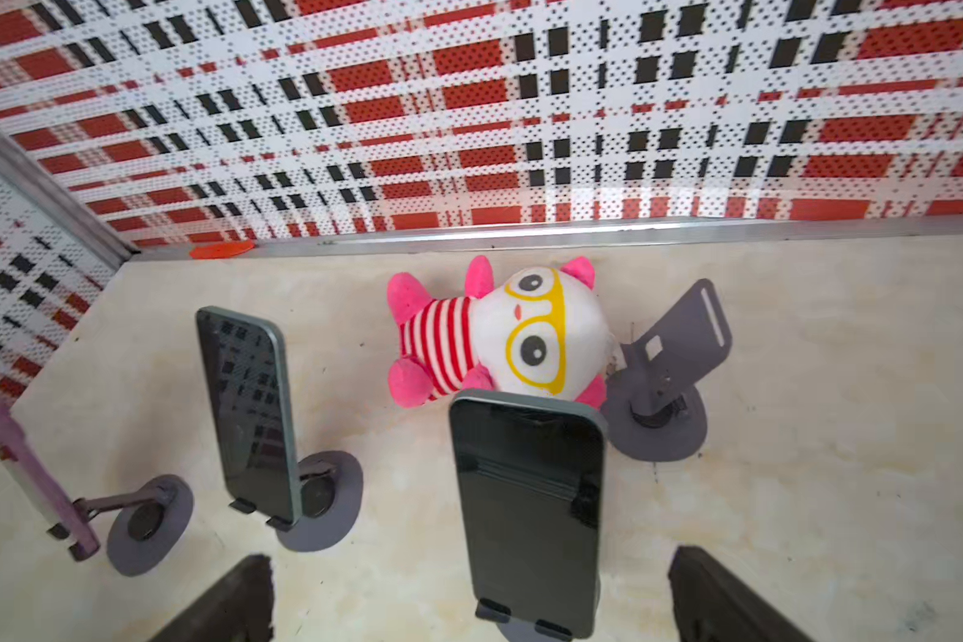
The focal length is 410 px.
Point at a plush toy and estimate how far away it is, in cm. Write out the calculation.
Location: (506, 335)
Endpoints: (398, 331), (611, 332)
Size in pixels = √((611 - 398)² + (332 - 331)²) = 213 px
Actual size ≈ 18.1 cm
Distance from the camera = focal length × actual size / size in pixels = 410 × 18.1 / 213 = 34.8 cm
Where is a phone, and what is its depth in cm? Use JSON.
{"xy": [529, 520], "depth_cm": 20.3}
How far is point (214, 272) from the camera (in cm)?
58.4
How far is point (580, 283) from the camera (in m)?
0.342
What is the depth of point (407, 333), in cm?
36.9
